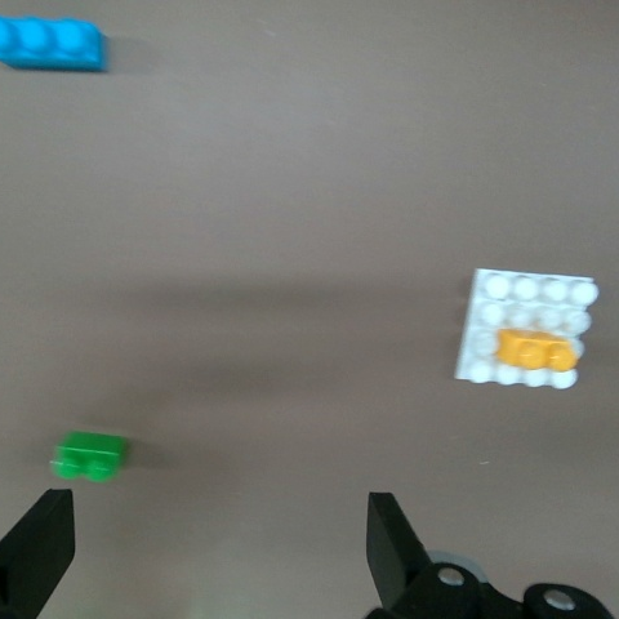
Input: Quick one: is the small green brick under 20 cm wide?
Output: yes
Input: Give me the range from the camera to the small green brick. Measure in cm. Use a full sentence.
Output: Judging by eye, the small green brick is 54 cm from the camera.
